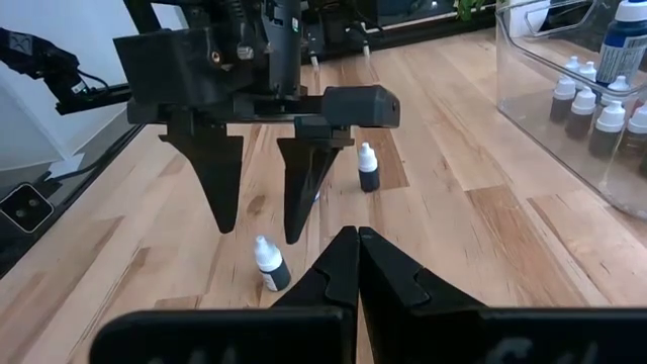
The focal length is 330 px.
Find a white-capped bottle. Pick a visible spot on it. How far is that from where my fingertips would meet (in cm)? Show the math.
Where the fingertips would meet: at (355, 239), depth ≈ 10.9 cm
White-capped bottle: at (369, 173), depth ≈ 30.8 cm
Forward = object depth - fingertip depth = 30.8 - 10.9 = 19.9 cm
Right of the fingertips ≈ 3.3 cm
Down from the fingertips ≈ -2.8 cm
Distance = √(forward² + right² + down²) = √(19.9² + 3.3² + (-2.8)²) = 20.4 cm
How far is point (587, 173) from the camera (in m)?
0.283
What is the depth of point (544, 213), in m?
0.258
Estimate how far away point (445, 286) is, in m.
0.066
